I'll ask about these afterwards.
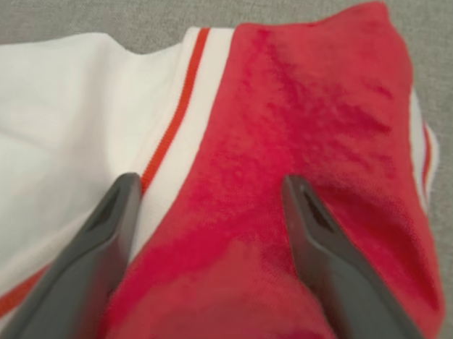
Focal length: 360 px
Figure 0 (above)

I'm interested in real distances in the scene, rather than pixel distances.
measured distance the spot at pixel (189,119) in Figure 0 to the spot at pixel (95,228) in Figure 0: 5 cm
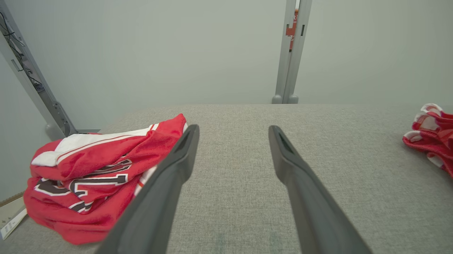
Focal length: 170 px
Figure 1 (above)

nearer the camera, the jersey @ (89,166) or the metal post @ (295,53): the jersey
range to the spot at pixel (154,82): 69 cm
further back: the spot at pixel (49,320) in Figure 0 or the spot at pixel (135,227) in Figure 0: the spot at pixel (135,227) in Figure 0
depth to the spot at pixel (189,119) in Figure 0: 11 cm
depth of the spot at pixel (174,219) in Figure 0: 10 cm
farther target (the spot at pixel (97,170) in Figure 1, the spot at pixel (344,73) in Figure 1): the spot at pixel (344,73) in Figure 1
